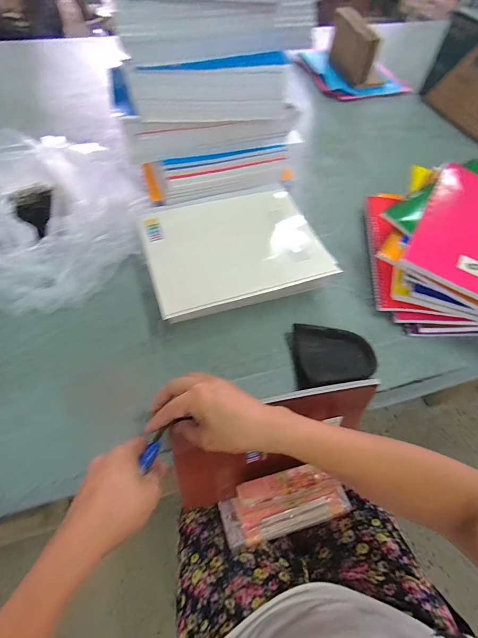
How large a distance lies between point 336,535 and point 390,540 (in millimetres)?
73

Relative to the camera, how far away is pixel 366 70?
85.9 centimetres

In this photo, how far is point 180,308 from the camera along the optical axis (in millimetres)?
414

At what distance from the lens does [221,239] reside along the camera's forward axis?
49.9 cm

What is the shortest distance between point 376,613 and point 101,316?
1.660 ft

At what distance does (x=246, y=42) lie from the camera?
0.433 meters

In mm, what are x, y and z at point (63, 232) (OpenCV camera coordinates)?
(-260, -128, 482)

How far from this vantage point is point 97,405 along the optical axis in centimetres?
40.4

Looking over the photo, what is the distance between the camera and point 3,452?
376 mm

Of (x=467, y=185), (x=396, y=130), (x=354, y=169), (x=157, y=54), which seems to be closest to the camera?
(x=157, y=54)

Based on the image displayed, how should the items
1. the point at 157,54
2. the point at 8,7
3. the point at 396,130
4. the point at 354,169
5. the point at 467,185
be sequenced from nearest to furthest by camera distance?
1. the point at 157,54
2. the point at 467,185
3. the point at 354,169
4. the point at 396,130
5. the point at 8,7

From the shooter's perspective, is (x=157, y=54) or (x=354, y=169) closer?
(x=157, y=54)

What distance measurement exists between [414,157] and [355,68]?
37.1 centimetres

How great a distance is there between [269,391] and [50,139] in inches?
20.16

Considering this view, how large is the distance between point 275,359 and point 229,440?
177 millimetres

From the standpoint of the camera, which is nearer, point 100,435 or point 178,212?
point 100,435

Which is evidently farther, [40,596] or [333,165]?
[333,165]

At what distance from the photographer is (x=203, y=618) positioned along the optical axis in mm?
412

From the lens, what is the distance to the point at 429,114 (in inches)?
32.74

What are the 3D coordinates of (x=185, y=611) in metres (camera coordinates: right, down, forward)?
(-0.070, 0.384, 0.427)

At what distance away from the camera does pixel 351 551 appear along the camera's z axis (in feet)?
1.478

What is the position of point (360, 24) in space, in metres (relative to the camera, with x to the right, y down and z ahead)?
(0.315, -0.759, 0.839)

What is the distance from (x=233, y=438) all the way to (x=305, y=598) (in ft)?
0.888
